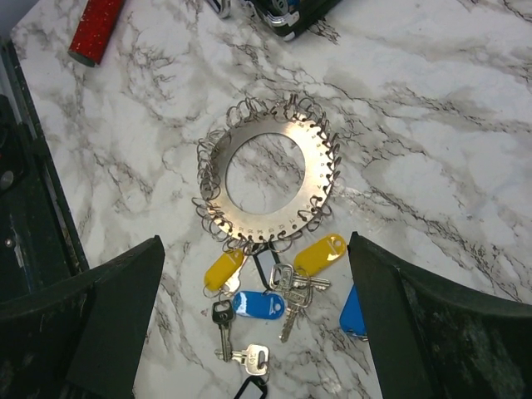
What is the remaining forward travel for the fingers to reach the yellow tag at (322, 253) (inches)? Answer: 2.5 inches
How far forward along the gripper's axis does the blue key at (352, 320) sit relative to the gripper's fingertips (inches)? Answer: 0.5 inches
lateral offset of the blue key at (352, 320) from the gripper fingers (inches)? Answer: 2.8 inches to the right
Which side would I find the yellow tag at (322, 253) on relative to my fingers, left or right? Answer: right
How far from the tips of my gripper is the blue tag at (250, 303) (inches)? Answer: 6.3 inches
